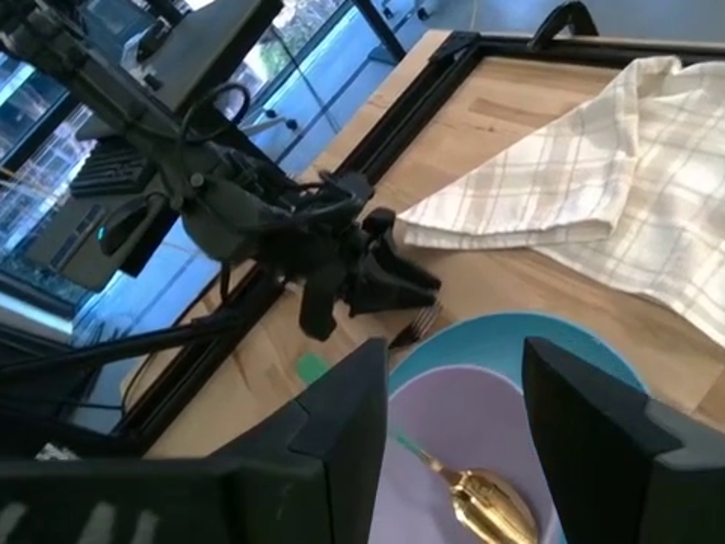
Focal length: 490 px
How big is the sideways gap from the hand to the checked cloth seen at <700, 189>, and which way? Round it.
22 centimetres to the right.

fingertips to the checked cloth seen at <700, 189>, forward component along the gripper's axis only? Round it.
~30 centimetres.

